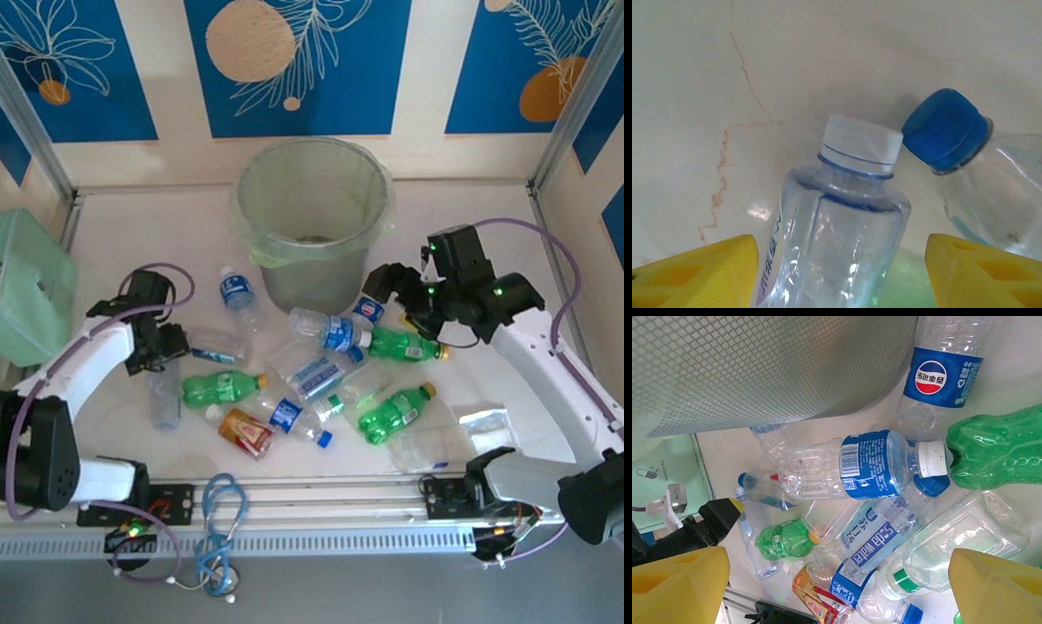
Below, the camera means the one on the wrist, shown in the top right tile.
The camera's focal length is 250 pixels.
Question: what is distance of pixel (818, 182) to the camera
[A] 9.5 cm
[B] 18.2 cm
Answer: [A] 9.5 cm

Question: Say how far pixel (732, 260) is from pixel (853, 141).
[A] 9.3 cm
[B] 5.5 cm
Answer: [B] 5.5 cm

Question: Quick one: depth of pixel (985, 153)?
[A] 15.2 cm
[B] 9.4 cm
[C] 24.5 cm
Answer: [B] 9.4 cm

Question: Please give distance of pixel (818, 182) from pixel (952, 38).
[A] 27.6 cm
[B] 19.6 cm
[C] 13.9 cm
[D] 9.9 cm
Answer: [D] 9.9 cm

